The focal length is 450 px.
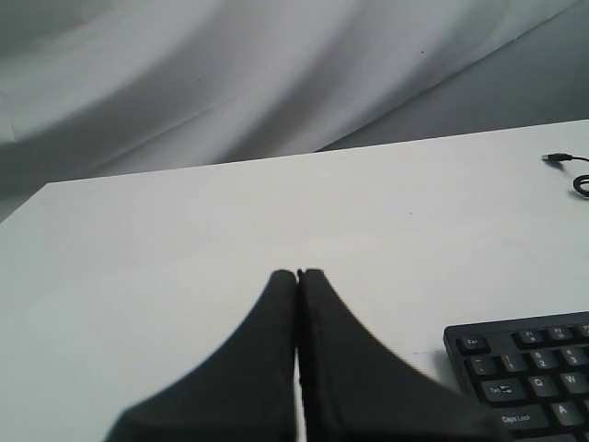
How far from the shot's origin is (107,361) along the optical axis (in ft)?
1.220

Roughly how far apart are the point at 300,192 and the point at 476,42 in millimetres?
598

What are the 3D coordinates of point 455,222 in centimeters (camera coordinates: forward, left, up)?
(46.8, -16.7, -2.2)

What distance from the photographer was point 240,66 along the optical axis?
94.4cm

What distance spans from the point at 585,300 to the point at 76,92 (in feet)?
3.055

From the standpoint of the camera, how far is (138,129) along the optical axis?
3.249 feet

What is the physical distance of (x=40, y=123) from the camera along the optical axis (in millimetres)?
953

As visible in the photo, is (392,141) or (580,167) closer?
(580,167)

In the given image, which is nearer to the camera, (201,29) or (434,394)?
(434,394)

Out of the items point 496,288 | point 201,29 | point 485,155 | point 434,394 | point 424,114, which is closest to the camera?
point 434,394

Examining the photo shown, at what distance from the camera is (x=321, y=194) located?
22.09 inches

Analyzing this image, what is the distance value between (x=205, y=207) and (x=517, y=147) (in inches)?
16.16

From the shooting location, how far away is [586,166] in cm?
53.3

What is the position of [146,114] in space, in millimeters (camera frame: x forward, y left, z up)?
(973, 312, 184)

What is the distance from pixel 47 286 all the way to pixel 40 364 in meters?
0.114

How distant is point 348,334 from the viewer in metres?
0.085

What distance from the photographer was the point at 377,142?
1040mm

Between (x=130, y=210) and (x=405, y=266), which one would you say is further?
(x=130, y=210)

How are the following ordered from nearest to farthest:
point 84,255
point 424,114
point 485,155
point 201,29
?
1. point 84,255
2. point 485,155
3. point 201,29
4. point 424,114

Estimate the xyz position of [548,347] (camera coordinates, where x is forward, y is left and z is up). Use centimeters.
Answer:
(28.5, -16.0, -9.2)

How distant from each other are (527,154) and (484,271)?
0.819ft

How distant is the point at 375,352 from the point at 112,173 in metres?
1.047

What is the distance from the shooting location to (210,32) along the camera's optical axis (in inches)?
35.52
